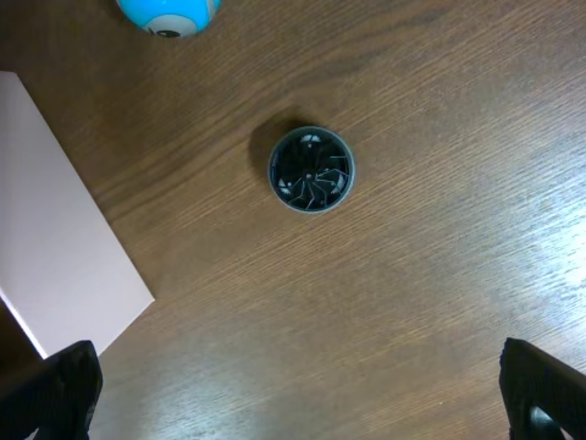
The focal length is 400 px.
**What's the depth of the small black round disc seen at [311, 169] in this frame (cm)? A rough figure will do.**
24cm

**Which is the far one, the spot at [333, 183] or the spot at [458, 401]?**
the spot at [458, 401]

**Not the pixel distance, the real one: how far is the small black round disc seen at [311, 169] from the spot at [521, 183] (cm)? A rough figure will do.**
13cm

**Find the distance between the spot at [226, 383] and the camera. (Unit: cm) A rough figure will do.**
32cm

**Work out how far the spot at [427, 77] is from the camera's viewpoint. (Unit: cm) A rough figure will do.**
24cm

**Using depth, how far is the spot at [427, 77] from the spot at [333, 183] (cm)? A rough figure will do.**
8cm

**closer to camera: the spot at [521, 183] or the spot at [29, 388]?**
the spot at [29, 388]

